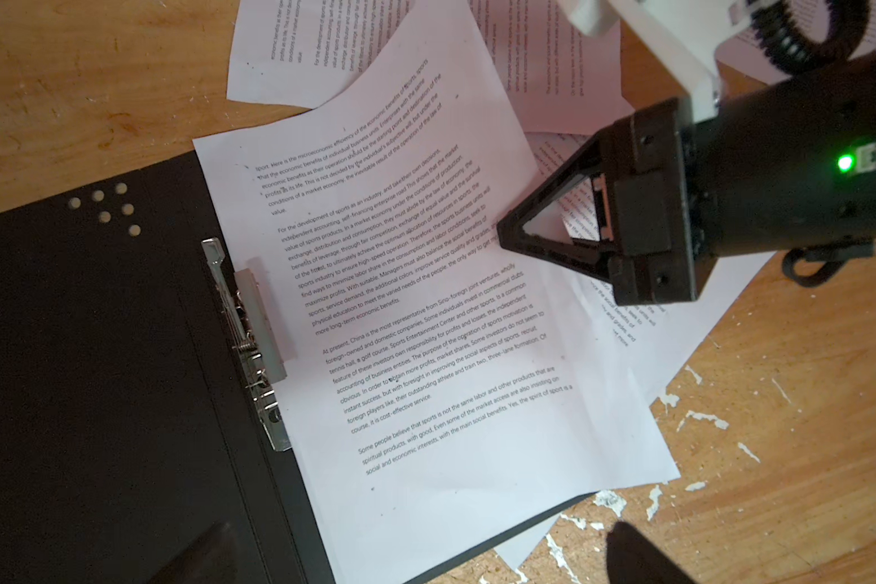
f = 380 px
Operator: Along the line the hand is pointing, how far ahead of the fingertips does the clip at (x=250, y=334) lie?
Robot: 16.1 centimetres
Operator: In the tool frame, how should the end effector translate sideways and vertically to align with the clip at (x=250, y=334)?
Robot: left by 10.7 centimetres, down by 2.8 centimetres
